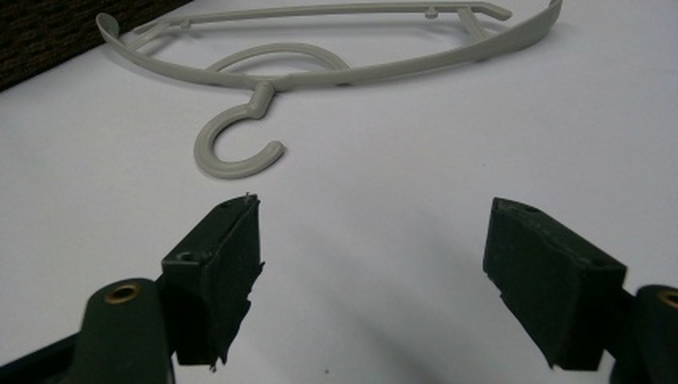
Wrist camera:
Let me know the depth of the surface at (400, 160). The surface at (400, 160) sits about 20.7 cm away.
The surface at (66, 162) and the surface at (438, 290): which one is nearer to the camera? The surface at (438, 290) is in front.
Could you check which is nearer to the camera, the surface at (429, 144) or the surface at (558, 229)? Closer: the surface at (558, 229)
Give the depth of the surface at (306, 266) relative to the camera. Roughly 17.1 cm.
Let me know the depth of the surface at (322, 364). Maybe 14.2 cm.
